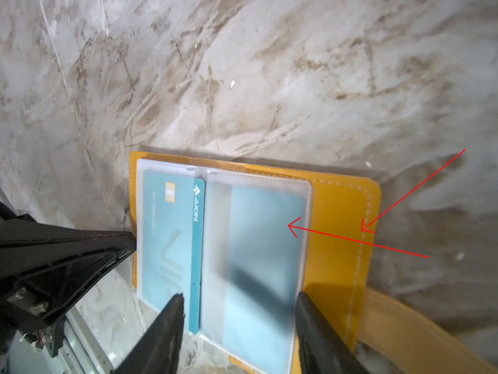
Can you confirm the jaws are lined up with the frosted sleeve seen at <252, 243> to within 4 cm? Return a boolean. True
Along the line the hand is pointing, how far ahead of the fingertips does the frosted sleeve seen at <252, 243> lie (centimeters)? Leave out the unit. 1.6
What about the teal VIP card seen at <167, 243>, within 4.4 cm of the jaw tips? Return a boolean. False
